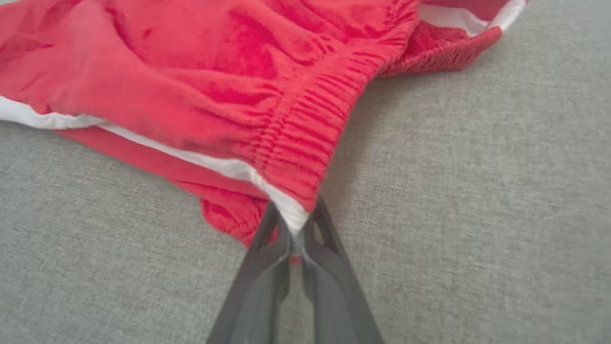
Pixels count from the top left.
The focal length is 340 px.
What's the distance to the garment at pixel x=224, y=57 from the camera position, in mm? 166
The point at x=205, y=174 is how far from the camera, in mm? 139
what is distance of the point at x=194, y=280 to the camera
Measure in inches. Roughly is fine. 5
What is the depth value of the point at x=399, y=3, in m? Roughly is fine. 0.17
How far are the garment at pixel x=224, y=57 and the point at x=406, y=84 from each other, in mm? 88
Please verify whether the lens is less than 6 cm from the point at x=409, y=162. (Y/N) N
